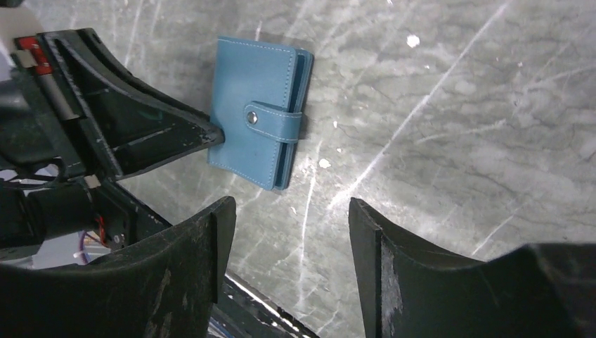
Question: What side-to-side motion aligns the claw with the card holder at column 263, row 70? Round it.
Answer: The left/right displacement of the card holder relative to the tool tip is 0.02 m left.

Question: Is the gripper going to be short of the card holder even after moving 0.2 m in the direction it points? Return a boolean.
Answer: False

